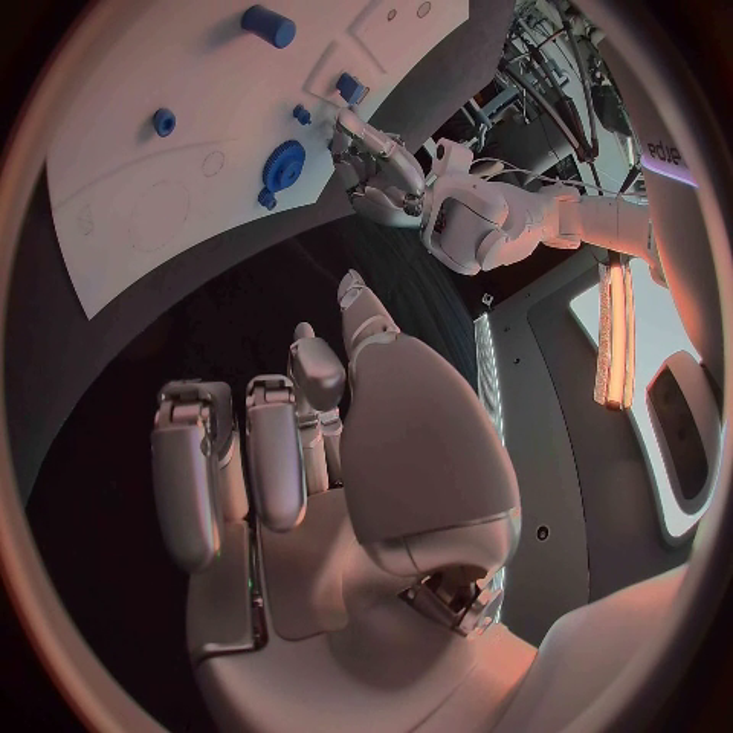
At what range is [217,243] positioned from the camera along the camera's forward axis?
0.22 metres

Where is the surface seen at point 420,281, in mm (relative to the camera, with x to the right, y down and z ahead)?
(514, -586, 1683)

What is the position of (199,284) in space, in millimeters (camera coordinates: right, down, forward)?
(-241, -97, 241)

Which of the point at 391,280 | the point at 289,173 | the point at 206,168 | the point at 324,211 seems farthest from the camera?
the point at 391,280

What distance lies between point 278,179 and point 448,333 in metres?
1.82

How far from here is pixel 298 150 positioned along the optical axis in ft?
0.62

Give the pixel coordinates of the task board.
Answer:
(138, 184)

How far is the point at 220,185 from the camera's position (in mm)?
150

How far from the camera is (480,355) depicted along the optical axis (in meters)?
2.10

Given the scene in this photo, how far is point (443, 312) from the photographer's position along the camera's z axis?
73.29 inches

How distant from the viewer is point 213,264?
24.3cm

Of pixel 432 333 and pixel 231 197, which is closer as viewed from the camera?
pixel 231 197

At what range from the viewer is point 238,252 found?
0.28 metres

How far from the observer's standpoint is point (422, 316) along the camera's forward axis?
145.7cm

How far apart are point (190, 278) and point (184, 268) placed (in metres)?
0.03

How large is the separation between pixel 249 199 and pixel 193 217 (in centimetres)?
8.1

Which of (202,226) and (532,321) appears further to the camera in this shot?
(532,321)

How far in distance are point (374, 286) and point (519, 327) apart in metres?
1.85
